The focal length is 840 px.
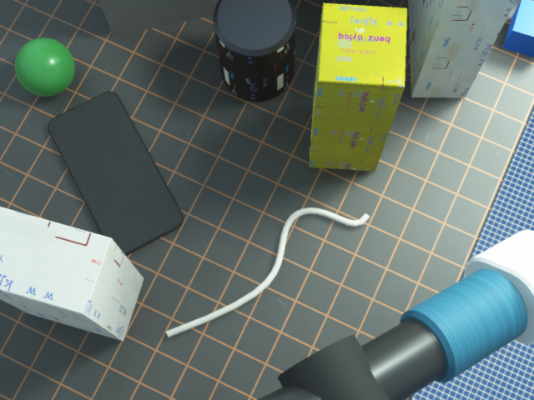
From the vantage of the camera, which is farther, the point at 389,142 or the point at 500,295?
the point at 389,142

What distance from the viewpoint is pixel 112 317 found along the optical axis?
70.9 centimetres

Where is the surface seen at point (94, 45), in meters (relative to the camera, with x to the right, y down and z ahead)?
(-0.176, -0.158, 0.862)

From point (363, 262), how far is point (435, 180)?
4.27 inches

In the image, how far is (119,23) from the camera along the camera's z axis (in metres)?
0.843

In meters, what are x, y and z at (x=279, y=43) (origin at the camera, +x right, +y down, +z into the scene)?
(0.011, -0.137, 0.740)

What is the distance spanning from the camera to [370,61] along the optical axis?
0.633 meters

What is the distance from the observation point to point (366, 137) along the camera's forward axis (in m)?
0.732

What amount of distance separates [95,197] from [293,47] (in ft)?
0.772

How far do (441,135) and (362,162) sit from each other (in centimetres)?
9.2

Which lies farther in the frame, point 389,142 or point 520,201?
point 520,201

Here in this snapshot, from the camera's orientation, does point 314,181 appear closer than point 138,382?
No

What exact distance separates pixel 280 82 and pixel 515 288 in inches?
13.42

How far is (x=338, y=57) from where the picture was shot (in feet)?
2.082

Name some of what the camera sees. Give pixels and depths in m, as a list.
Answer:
- box (66, 274): 0.631 m
- phone (115, 172): 0.815 m

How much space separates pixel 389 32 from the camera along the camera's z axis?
0.640 m

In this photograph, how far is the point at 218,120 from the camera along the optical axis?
0.837 metres

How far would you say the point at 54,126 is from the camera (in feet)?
2.720
